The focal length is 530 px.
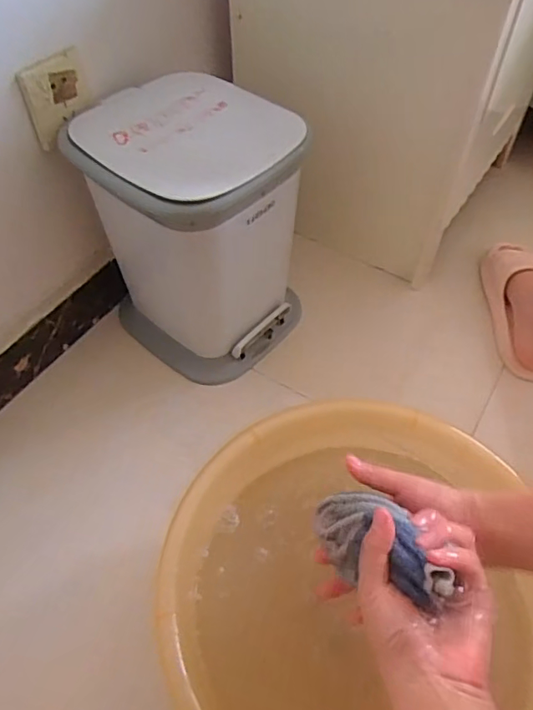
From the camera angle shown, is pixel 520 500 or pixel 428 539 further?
pixel 520 500

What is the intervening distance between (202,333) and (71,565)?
13.09 inches

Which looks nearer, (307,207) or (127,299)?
(127,299)

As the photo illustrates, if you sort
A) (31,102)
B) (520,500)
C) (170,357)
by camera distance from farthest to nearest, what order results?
(170,357), (31,102), (520,500)

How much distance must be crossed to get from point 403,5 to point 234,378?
500 mm

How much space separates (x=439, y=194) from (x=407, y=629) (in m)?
0.66

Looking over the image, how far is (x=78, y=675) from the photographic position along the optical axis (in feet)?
1.90

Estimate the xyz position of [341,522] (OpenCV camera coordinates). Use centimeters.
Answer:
(6.4, 14.2, 45.3)

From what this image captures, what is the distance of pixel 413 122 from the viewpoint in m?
0.74

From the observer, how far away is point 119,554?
26.14 inches

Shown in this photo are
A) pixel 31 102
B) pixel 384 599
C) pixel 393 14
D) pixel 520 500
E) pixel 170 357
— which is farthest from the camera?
pixel 170 357

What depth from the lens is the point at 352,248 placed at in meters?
0.91

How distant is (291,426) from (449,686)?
0.964 feet

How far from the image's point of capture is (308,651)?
530 mm

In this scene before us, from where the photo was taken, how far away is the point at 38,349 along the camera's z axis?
27.49 inches

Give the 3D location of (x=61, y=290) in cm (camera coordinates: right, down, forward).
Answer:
(-26.6, -8.4, 69.0)

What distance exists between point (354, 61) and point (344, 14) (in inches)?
2.25

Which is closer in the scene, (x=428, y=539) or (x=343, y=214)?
(x=428, y=539)

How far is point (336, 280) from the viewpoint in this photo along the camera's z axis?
945 mm

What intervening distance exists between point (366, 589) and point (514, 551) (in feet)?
0.44

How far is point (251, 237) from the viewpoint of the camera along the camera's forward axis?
2.354ft

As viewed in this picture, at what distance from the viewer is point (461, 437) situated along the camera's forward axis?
0.59 meters

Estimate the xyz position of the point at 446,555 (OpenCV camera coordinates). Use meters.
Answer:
(0.121, 0.135, 0.358)
